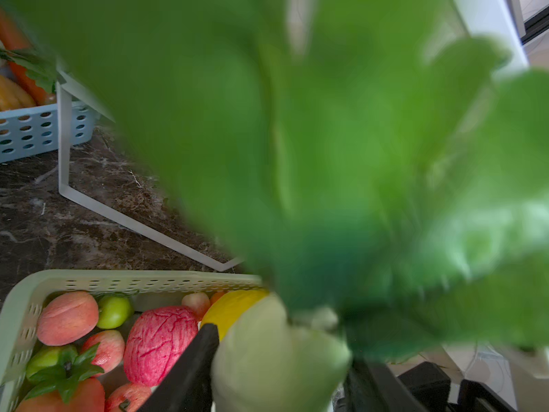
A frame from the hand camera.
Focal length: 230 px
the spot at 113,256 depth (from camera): 26.3 cm
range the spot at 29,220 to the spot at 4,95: 10.8 cm
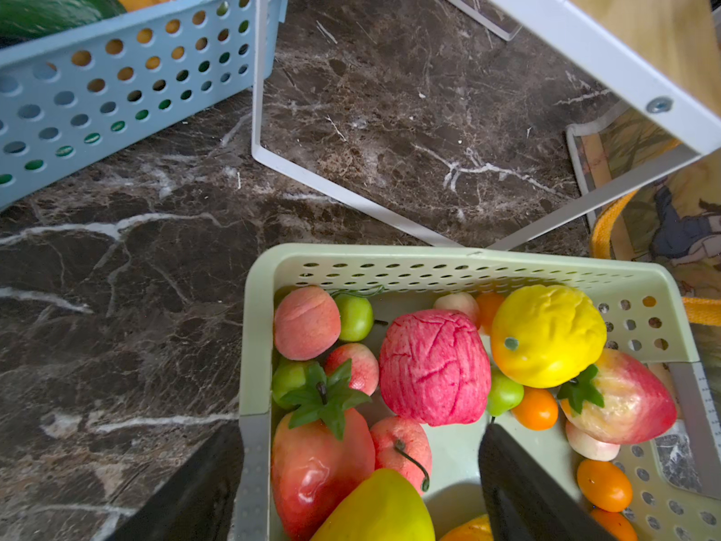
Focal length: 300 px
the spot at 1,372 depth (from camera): 15.4 cm
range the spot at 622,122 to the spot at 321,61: 32.7 cm
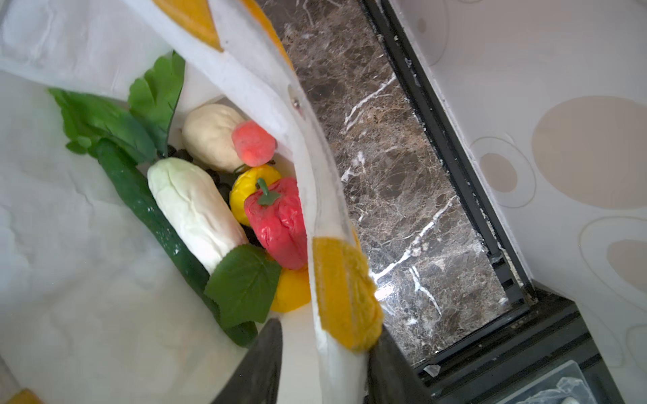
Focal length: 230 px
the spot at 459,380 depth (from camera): 29.1 cm
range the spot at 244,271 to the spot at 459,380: 30.8 cm
